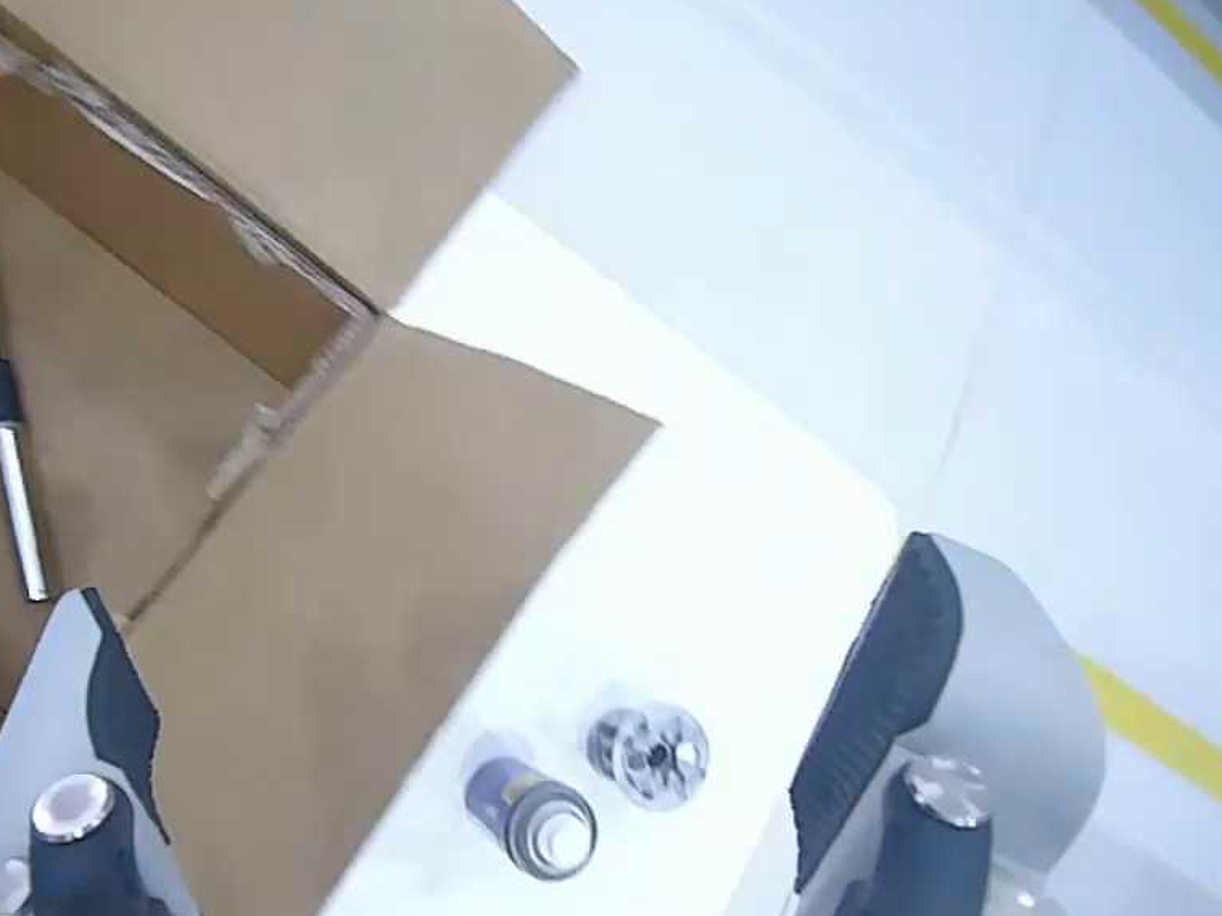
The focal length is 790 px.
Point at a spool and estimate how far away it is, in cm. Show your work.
Position in the image: (648, 757)
Edges: (617, 788), (683, 708)
Size in pixels = √((683 − 617)² + (788 − 708)²) = 104 px
True size ≈ 5.4 cm
Distance = focal length × true size ÷ size in pixels = 790 × 5.4 ÷ 104 = 41.0 cm
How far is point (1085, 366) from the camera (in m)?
1.437
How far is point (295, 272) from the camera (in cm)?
29.3
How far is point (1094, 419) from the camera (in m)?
1.417
